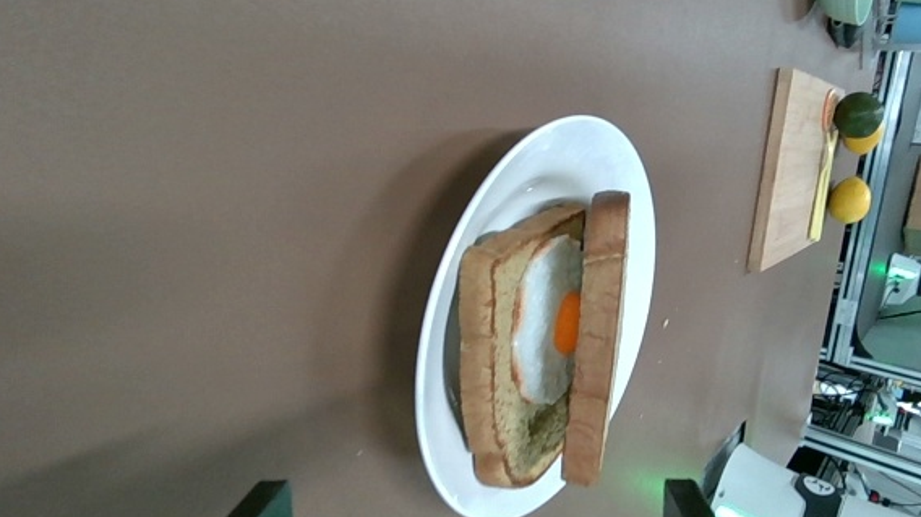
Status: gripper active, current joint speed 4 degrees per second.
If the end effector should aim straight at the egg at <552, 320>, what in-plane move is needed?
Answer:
2.7 centimeters right, 1.6 centimeters up.
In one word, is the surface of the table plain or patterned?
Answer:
Plain
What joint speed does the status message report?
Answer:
4 degrees per second
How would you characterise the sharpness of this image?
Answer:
Slightly soft and grainy
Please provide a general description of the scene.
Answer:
A plate holding slices of bread and a fried egg rests on a brownish table. Beyond it are a wooden board, a yellow utensil and several round yellow and green items. Metal framing, cables and other equipment are visible in the background.
